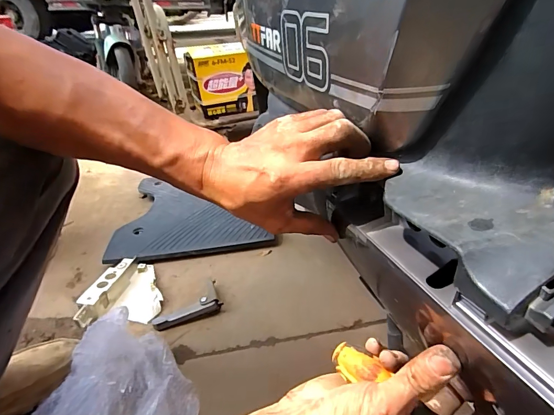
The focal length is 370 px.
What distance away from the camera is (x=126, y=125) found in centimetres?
34.2

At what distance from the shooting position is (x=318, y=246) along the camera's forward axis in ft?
2.83

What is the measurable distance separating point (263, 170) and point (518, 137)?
0.610ft

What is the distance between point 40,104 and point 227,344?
0.47 meters

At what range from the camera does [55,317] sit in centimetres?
76.9

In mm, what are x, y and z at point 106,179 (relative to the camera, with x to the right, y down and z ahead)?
(-603, -100, 1390)

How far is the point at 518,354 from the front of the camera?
18.7 centimetres

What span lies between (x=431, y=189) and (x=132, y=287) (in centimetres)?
72.9

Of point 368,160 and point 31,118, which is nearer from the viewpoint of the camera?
point 368,160

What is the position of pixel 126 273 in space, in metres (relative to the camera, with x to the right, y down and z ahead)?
(-0.315, 0.142, 0.812)

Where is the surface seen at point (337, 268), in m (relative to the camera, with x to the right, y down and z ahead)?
(0.132, 0.133, 0.781)

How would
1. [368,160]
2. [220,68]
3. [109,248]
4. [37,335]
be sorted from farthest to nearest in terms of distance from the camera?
1. [220,68]
2. [109,248]
3. [37,335]
4. [368,160]

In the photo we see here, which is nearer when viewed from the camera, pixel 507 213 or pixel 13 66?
pixel 507 213

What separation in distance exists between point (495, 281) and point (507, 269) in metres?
0.01

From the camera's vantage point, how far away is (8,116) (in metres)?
0.34

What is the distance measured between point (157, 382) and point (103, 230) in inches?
24.28

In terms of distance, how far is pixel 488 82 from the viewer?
0.758 feet

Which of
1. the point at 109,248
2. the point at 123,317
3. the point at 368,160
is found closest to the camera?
the point at 368,160

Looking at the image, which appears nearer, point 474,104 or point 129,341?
point 474,104

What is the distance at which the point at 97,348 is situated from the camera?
1.919 ft

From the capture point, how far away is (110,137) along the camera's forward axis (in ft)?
1.12

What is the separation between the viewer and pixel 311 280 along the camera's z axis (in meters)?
0.77

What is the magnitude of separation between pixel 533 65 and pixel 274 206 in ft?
0.68
